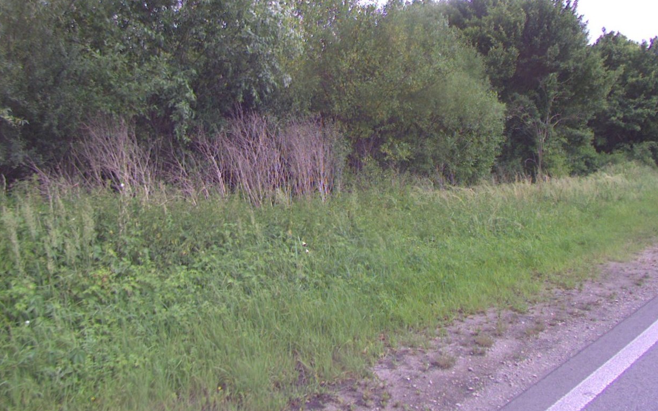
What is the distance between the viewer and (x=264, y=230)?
21.9ft

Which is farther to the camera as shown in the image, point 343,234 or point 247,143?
point 247,143

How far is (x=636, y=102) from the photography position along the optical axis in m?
37.4

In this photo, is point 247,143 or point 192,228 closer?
point 192,228

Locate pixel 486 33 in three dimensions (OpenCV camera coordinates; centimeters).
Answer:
(711, -757, 2468)

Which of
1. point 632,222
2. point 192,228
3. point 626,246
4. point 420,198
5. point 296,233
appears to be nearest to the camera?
point 192,228

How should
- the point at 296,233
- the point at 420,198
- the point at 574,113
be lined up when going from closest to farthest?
the point at 296,233 → the point at 420,198 → the point at 574,113

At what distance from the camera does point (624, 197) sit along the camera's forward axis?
52.1ft

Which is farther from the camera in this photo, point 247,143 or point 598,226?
point 598,226

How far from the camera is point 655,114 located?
38.3m

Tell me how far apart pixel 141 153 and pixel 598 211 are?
10.9 m

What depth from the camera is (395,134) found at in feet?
48.9

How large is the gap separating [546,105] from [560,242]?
18.1 meters

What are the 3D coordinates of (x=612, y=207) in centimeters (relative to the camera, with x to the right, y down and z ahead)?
(709, 0, 1453)

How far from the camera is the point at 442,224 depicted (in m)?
8.94

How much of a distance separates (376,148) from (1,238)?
11.1 meters

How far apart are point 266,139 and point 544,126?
55.5ft

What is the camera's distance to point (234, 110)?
11.1 metres

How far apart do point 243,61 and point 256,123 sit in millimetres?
1271

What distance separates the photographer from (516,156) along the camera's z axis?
81.1ft

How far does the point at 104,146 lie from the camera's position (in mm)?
7801

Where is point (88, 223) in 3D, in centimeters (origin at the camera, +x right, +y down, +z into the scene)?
(-231, 18, 488)

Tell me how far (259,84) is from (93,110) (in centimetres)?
333
